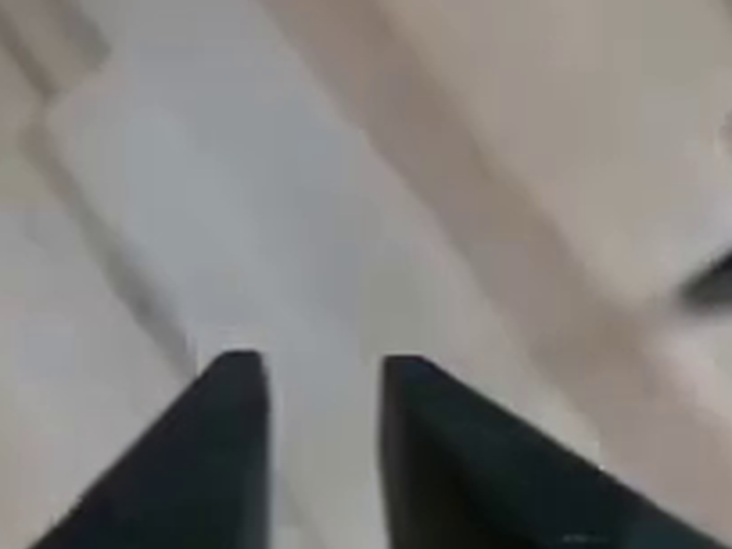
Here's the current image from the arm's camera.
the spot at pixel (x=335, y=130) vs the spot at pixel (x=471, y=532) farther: spot at pixel (x=335, y=130)
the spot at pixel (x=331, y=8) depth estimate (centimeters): 36
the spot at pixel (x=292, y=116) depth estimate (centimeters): 36
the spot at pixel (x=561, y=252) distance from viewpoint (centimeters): 36
